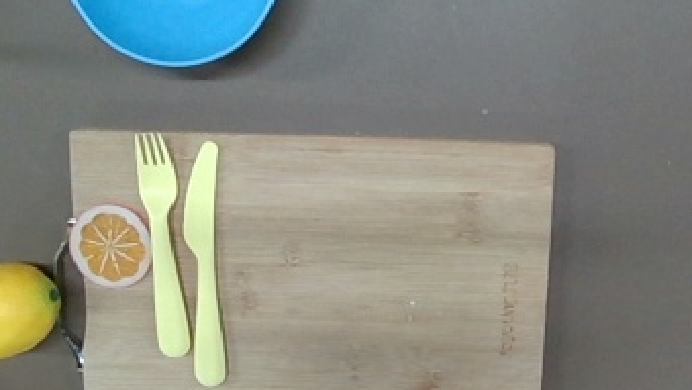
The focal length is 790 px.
Camera stays still; the orange at (109, 235) moves. Right or left to be horizontally centred?
[A] right
[B] left
=> [A] right
For the cutting board at (380, 270) to end up at the orange at (109, 235), does it shift right or left?
[A] right
[B] left
=> [B] left
Is the width of the orange at (109, 235) smaller than 0.031m?
[A] Yes
[B] No
=> [B] No
